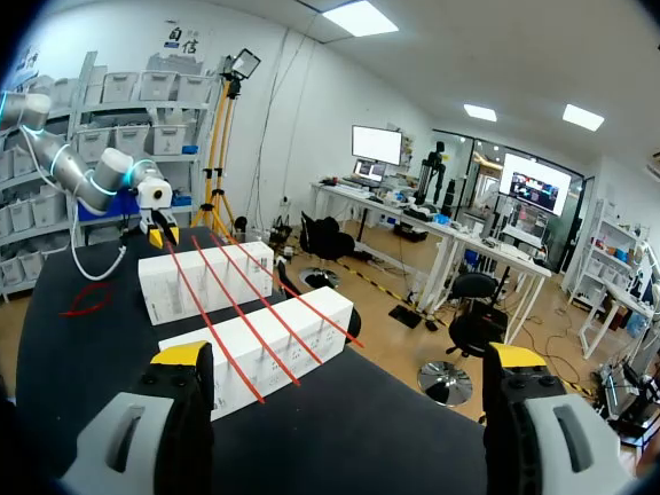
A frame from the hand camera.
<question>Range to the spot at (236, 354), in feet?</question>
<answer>0.8ft</answer>
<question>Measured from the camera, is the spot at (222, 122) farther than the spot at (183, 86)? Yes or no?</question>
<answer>yes</answer>
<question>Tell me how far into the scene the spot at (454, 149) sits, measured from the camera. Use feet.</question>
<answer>15.5ft</answer>
